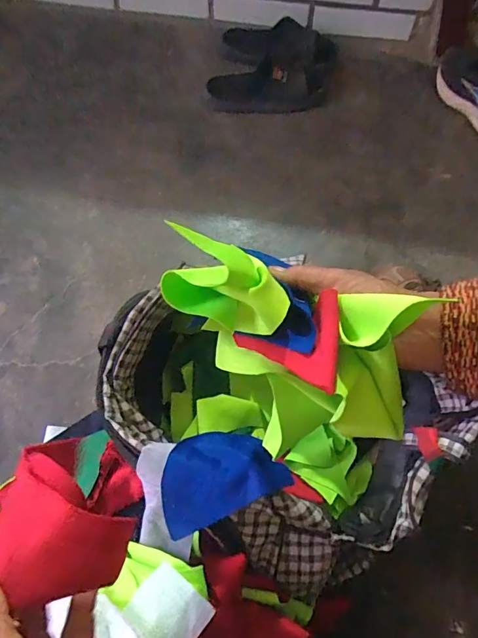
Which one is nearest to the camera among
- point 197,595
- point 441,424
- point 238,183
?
point 197,595

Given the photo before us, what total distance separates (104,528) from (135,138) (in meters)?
0.897

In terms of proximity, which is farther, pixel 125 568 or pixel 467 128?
pixel 467 128

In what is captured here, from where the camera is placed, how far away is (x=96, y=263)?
0.818m

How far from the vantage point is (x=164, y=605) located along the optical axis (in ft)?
1.336

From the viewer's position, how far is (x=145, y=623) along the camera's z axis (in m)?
0.393

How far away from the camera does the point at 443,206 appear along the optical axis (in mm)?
872

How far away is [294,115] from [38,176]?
1.876 ft

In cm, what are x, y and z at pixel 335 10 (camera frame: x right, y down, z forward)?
(22.7, -72.4, 101.3)

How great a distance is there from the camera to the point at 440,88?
96.8cm

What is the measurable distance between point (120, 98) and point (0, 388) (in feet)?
2.255

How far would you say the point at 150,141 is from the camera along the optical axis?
37.20 inches

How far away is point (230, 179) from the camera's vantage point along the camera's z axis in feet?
2.881

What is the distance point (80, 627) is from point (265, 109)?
0.989m

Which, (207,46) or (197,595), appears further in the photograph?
(207,46)

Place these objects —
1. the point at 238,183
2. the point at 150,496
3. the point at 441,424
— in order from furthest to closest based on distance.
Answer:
the point at 238,183 > the point at 441,424 > the point at 150,496

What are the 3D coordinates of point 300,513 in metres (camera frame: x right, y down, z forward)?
(0.067, 0.215, 0.475)

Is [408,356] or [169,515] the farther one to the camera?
[169,515]

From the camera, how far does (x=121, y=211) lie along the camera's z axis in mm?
846

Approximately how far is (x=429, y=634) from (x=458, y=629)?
0.041 metres

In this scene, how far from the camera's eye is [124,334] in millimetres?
541

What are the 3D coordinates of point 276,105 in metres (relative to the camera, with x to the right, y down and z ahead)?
(0.085, -0.483, 0.973)

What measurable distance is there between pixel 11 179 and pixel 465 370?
95.3cm
